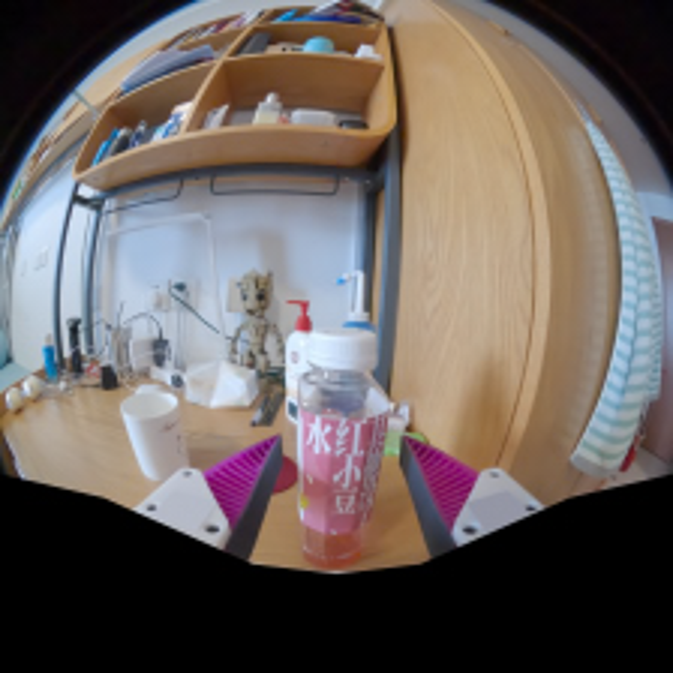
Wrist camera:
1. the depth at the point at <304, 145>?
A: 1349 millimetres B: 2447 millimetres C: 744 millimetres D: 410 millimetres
D
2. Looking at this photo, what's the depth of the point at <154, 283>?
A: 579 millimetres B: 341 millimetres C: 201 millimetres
A
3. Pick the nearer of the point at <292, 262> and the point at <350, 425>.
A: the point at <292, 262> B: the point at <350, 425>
B
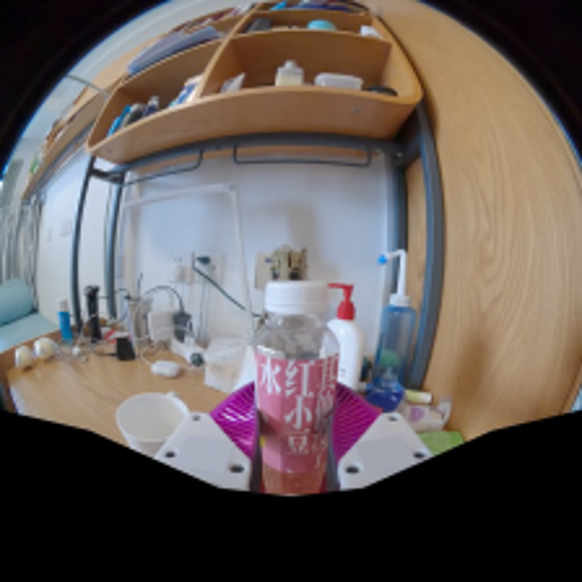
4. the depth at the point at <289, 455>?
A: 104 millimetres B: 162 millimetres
A
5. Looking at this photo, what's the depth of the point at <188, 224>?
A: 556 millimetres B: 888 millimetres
A
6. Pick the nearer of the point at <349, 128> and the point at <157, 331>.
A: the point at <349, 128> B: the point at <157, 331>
A
